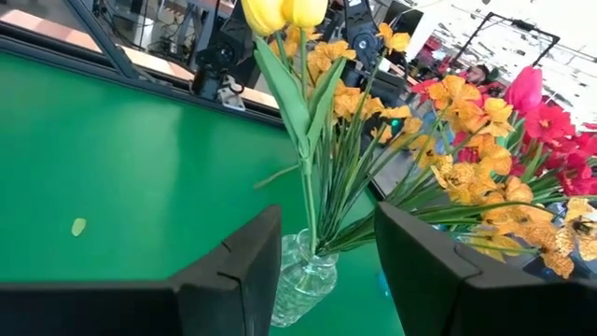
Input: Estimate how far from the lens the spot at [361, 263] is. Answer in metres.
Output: 0.468 metres
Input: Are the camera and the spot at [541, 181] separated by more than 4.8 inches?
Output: Yes
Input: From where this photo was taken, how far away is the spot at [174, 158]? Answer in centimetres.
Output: 45.8 centimetres
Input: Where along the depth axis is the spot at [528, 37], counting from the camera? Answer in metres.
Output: 3.642 metres
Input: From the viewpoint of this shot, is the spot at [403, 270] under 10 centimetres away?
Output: Yes
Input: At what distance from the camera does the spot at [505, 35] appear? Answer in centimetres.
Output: 375.1 centimetres
